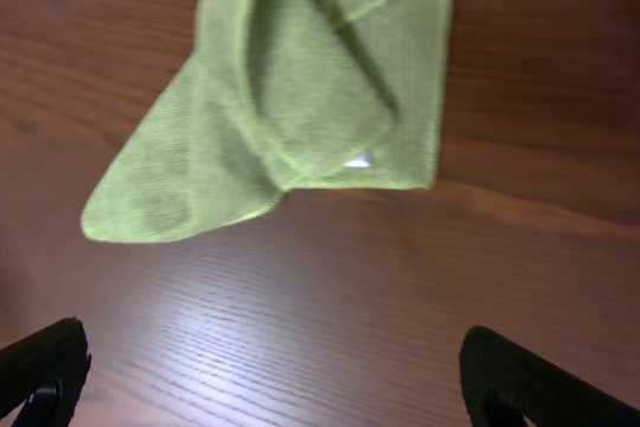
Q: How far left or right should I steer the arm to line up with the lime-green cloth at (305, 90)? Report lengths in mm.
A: right: 18
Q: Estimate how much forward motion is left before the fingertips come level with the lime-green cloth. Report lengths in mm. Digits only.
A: 158
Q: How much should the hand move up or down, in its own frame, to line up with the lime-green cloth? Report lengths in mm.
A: up: 43
